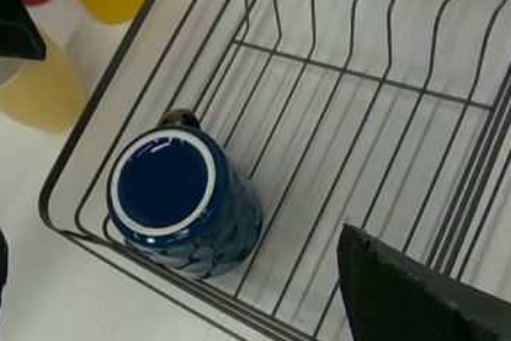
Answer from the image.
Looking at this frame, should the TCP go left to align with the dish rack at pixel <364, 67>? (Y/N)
N
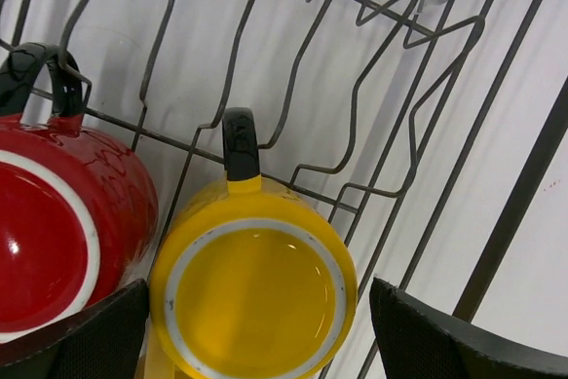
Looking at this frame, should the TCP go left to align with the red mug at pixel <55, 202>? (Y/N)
Y
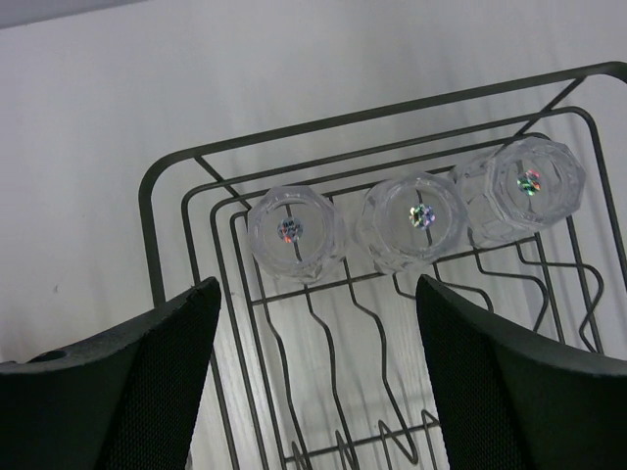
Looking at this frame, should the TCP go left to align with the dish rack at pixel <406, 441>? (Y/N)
N
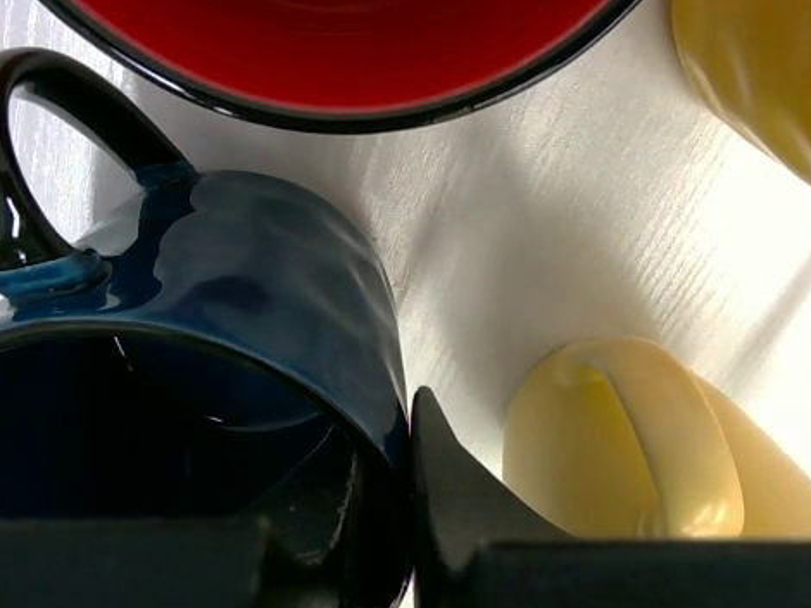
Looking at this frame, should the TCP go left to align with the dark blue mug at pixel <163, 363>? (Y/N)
Y
